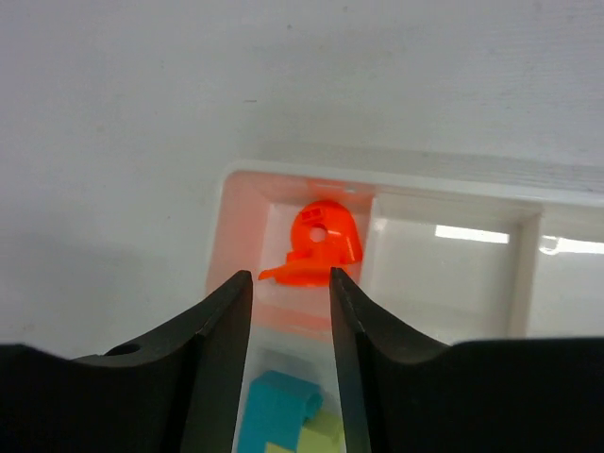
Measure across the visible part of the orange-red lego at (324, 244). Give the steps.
True size ≈ 6.0 cm
Edges: (298, 286), (347, 209)
Size in pixels = √((347 − 298)² + (286 − 209)²) = 91 px
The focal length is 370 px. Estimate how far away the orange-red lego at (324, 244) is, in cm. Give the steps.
Depth = focal length × true size / size in pixels = 370 × 6.0 / 91 = 24.4 cm
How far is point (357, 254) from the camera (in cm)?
24.4
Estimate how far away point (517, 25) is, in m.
0.240
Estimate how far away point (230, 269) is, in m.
0.237
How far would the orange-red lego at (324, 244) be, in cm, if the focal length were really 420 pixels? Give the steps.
Depth = focal length × true size / size in pixels = 420 × 6.0 / 91 = 27.7 cm
